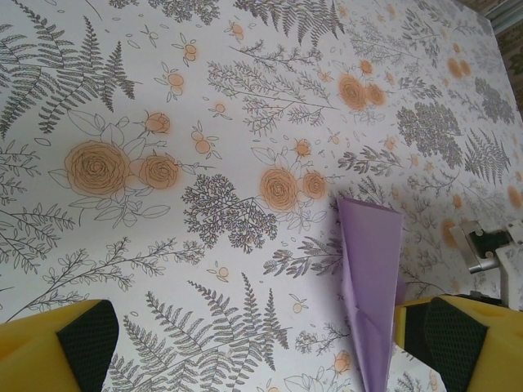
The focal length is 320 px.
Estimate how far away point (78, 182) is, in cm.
21.0
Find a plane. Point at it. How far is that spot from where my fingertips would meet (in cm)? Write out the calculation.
Where the fingertips would meet: at (270, 312), depth ≈ 9.4 cm
Plane: at (372, 269), depth ≈ 27.8 cm
Forward = object depth - fingertip depth = 27.8 - 9.4 = 18.4 cm
Right of the fingertips ≈ 9.3 cm
Down from the fingertips ≈ 3.0 cm
Distance = √(forward² + right² + down²) = √(18.4² + 9.3² + 3.0²) = 20.8 cm
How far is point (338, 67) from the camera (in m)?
0.38
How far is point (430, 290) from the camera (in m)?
0.36
